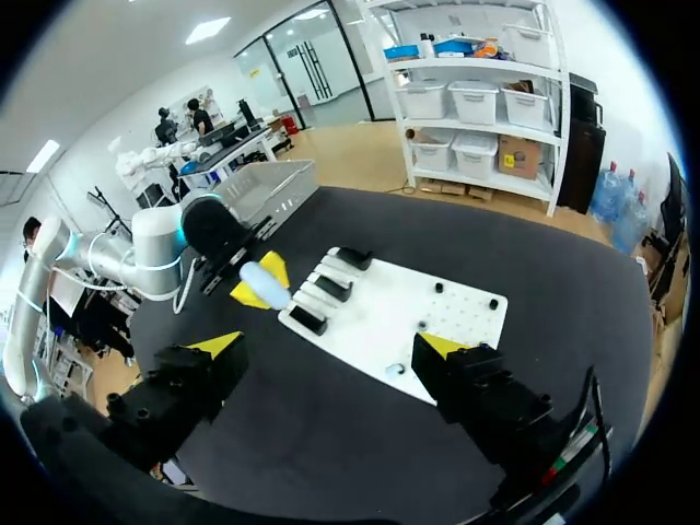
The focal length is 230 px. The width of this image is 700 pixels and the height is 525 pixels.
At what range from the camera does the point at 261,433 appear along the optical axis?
22.6 cm

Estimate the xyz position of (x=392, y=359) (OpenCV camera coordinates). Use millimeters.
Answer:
(65, 123, 248)

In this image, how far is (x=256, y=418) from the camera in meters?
0.243

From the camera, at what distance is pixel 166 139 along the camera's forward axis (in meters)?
2.273

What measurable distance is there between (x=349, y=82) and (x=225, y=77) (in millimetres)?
2679

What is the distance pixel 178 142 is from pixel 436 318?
1.900 m

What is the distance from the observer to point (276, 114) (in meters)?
3.972

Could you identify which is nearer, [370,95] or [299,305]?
[299,305]

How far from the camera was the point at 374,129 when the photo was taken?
2.920 meters

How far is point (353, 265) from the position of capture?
344mm

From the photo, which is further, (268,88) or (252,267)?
(268,88)

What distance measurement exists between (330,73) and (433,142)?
8.841ft

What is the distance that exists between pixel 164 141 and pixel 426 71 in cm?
327.9

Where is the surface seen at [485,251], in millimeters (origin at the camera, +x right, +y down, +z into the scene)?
(230, -7, 306)

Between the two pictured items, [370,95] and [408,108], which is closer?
[408,108]

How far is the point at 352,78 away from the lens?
2813mm

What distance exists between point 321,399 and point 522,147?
5.636 ft

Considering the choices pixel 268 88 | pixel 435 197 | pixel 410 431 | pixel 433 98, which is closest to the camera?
pixel 410 431

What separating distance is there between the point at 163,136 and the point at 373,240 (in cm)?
347.3

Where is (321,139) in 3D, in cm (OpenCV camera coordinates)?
(-24.3, -181.0, 329.3)

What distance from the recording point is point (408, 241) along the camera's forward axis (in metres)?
0.372

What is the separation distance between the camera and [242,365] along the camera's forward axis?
102 mm

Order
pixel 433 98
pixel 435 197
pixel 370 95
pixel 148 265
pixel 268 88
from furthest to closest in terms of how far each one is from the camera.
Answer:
pixel 268 88, pixel 370 95, pixel 435 197, pixel 433 98, pixel 148 265
